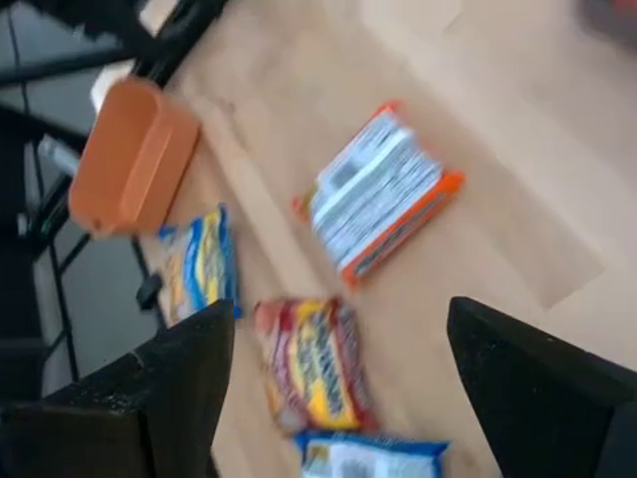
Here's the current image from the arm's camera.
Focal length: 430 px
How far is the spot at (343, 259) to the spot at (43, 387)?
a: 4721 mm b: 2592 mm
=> b
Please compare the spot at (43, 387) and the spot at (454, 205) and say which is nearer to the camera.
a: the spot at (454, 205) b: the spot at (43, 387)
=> a
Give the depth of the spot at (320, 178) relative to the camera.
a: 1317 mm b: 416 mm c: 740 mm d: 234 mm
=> b
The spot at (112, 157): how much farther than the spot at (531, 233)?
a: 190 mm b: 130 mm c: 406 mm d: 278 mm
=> d
